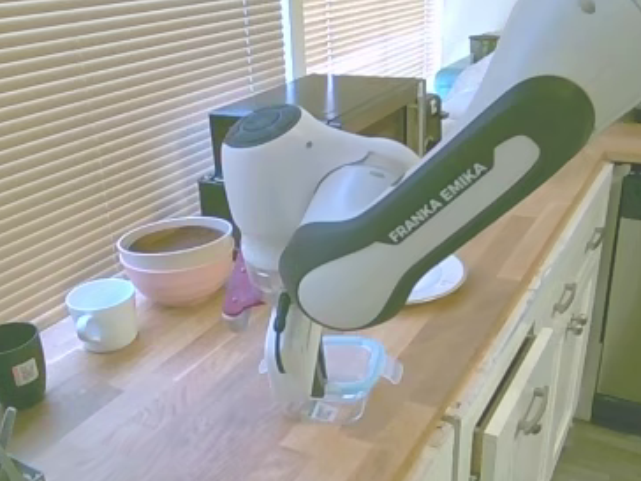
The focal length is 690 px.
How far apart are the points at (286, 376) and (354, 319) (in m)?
0.148
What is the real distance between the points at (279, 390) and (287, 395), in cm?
1.0
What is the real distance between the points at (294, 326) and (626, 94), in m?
0.339
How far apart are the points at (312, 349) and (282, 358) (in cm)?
7.1
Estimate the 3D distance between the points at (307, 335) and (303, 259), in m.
0.187
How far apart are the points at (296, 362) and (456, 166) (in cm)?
26.6
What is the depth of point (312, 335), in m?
0.698
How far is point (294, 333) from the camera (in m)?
0.636
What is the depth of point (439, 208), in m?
0.454
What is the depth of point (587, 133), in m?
0.416
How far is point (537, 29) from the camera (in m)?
0.415
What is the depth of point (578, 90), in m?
0.406
